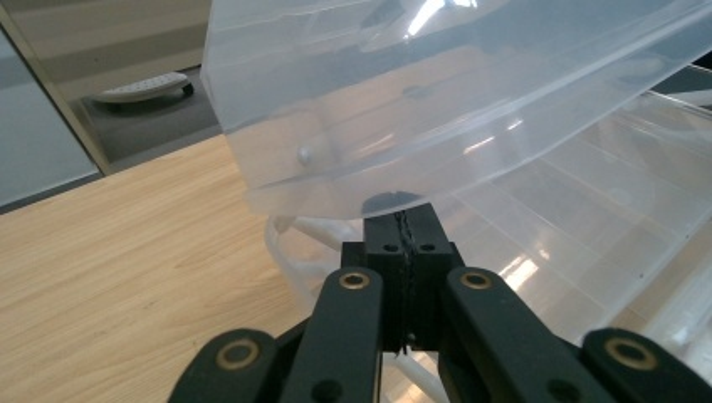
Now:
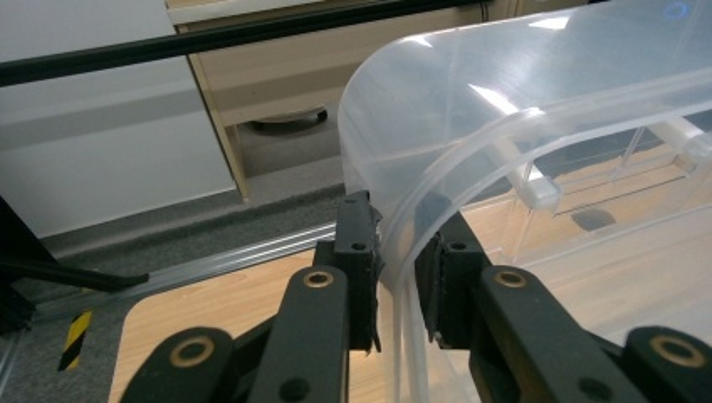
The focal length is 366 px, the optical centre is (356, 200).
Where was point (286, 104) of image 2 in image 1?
[139, 71]
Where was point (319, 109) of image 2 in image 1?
[183, 83]
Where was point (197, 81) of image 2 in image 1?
[15, 47]
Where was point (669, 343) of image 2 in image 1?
on the gripper
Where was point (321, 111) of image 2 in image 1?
[186, 85]
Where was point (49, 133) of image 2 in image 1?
out of view
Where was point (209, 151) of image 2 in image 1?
[53, 132]
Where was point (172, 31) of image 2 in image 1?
out of view
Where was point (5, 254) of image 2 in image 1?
out of view
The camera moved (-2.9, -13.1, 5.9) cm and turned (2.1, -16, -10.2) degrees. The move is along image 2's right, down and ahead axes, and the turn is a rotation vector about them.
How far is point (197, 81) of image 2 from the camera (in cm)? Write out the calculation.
In image 1: (15, 47)
Lens distortion: small
Without the rotation = (15, 47) rotated by (-2.1, 16, 10.2) degrees = (196, 48)
Parallax in y = 48 − 81 = -33 px
Pixels from centre = 48 − 200 = -152 px
Depth = (focal length × move down − pixels from centre × move ahead) / parallax = (366 × (-13.1) − (-152) × 5.9) / (-33) = (-4794.6 − (-896.8)) / (-33) = -3897.8 / (-33) = 118.1 cm
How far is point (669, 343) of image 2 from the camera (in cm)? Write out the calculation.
In image 1: it moves with the camera, so can't triangulate
Estimated depth ≈ 5.7 cm
